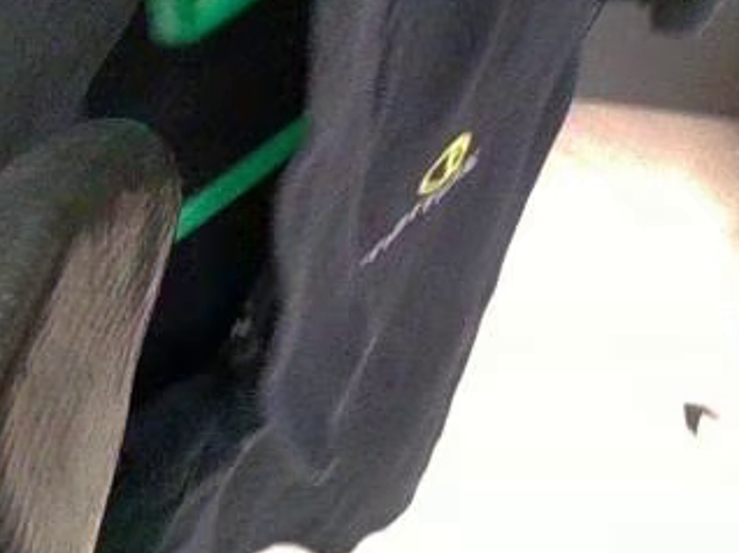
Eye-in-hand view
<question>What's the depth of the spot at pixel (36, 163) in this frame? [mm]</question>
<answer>Approximately 77mm.</answer>
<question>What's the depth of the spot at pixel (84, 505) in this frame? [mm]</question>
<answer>Approximately 74mm.</answer>
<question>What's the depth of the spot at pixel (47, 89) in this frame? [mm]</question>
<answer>Approximately 101mm.</answer>
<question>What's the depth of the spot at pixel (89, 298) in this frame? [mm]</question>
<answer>Approximately 72mm.</answer>
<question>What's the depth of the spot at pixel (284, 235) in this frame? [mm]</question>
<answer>Approximately 135mm.</answer>
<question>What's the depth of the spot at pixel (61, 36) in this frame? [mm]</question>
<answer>Approximately 98mm.</answer>
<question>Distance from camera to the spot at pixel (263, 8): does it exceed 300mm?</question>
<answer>No.</answer>
